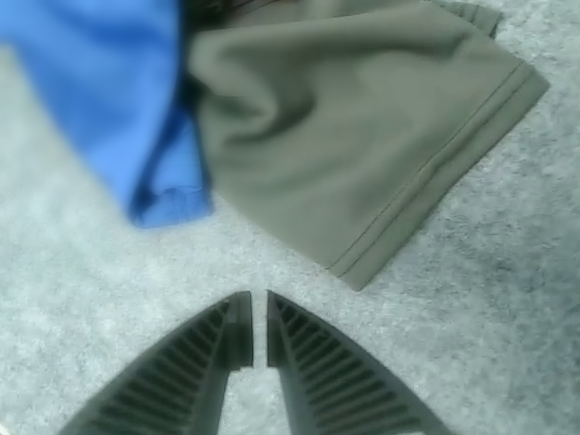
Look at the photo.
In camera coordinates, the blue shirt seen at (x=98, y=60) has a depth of 222 mm.
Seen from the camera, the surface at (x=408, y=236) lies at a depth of 245 mm.
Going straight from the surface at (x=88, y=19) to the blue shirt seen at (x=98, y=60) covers 19 mm.
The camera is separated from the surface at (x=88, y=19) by 208 mm.
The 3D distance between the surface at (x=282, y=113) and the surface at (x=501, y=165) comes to 113 mm.
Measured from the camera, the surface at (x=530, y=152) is 248 mm away.
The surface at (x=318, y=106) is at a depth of 250 mm.
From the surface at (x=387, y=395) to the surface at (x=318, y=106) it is 183 mm.
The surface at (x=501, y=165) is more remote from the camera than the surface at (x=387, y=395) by 159 mm.
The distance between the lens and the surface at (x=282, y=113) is 241 mm.
